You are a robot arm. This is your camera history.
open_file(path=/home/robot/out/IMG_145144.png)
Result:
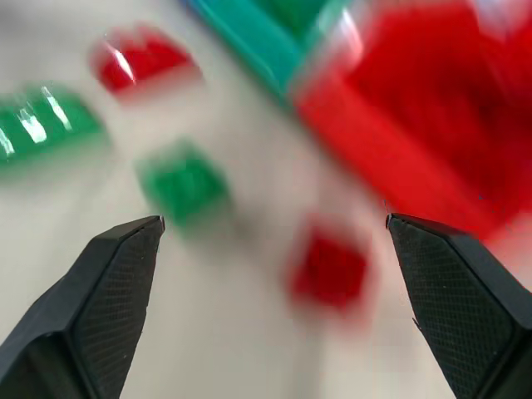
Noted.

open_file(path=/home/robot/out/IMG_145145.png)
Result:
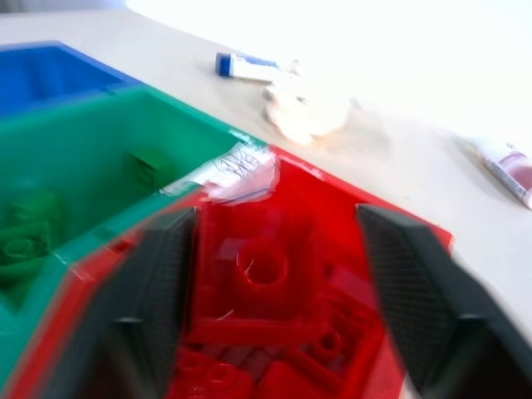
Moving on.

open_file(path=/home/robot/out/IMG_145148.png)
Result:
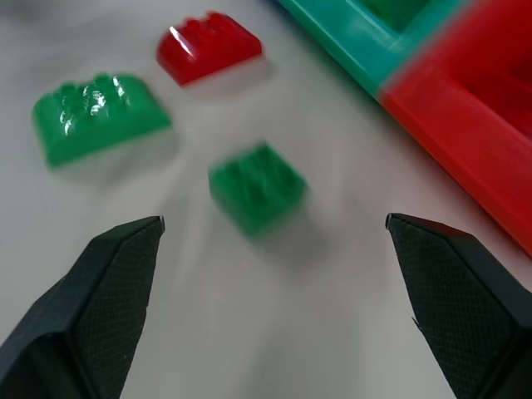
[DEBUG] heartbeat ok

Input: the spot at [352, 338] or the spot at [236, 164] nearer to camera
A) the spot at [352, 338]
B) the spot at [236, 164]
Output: A
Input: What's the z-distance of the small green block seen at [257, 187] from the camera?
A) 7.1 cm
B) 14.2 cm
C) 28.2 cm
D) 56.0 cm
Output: B
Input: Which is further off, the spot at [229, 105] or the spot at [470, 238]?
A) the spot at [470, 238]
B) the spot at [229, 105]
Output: B
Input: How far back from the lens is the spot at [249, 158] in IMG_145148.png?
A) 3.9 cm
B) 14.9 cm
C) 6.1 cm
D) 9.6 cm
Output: B
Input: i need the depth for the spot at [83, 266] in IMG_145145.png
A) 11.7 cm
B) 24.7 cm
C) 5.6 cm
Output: A
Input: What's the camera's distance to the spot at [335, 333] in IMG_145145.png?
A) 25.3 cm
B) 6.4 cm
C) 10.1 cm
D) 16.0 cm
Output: D
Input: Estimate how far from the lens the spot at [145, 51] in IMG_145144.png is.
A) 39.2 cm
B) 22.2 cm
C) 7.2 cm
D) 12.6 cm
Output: B
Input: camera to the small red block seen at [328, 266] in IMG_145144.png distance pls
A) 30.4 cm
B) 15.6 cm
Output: B
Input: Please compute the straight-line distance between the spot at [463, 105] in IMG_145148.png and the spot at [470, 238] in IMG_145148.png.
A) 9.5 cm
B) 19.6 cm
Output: A
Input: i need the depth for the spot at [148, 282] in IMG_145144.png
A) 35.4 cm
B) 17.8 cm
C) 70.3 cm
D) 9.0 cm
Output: D
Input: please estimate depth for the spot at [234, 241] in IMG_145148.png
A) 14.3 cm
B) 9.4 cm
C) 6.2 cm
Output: A
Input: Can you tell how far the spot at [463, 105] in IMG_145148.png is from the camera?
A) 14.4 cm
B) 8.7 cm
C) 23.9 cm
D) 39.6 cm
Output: A
